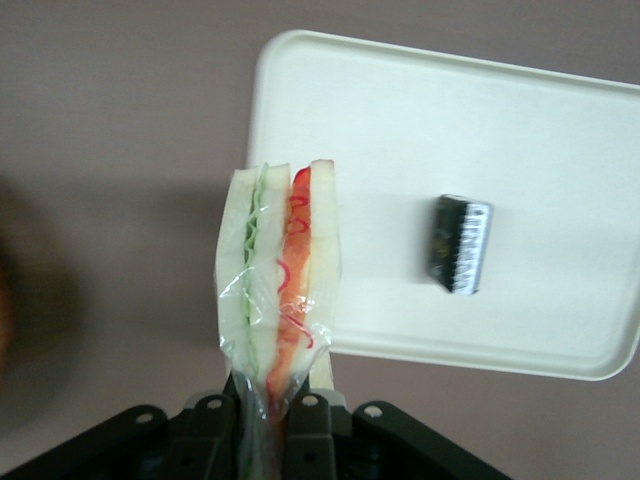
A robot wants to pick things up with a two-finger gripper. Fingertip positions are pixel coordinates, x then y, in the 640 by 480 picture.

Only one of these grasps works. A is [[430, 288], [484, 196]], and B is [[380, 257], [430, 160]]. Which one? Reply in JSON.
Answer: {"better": "A", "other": "misses"}

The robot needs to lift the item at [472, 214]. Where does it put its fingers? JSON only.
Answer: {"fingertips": [[418, 245], [490, 238]]}

